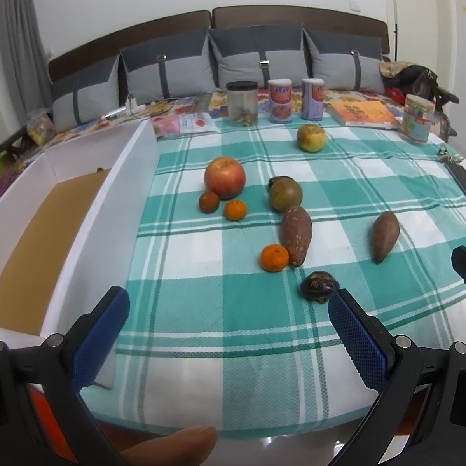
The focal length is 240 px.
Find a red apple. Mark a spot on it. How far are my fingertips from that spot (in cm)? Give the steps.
Where the fingertips would meet: at (227, 283), depth ≈ 13.1 cm
Red apple: at (225, 176), depth ≈ 35.4 cm
Forward = object depth - fingertip depth = 35.4 - 13.1 = 22.3 cm
Right of the fingertips ≈ -0.3 cm
Down from the fingertips ≈ -10.0 cm
Straight-line distance = sqrt(forward^2 + right^2 + down^2) = sqrt(22.3^2 + (-0.3)^2 + (-10.0)^2) = 24.4 cm
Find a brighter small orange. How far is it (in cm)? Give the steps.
Pixel: (274, 257)
Opposite edges: (259, 258), (288, 258)
Size in pixels = 288 - 259 = 29 px
Actual size ≈ 3.3 cm
Distance = focal length * actual size / size in pixels = 240 * 3.3 / 29 = 27.3 cm
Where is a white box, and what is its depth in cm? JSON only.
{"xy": [126, 148], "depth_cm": 35.0}
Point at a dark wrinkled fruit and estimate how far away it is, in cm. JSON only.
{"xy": [318, 285], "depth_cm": 22.2}
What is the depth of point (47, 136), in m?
1.171
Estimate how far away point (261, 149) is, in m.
0.493
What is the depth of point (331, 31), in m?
1.091
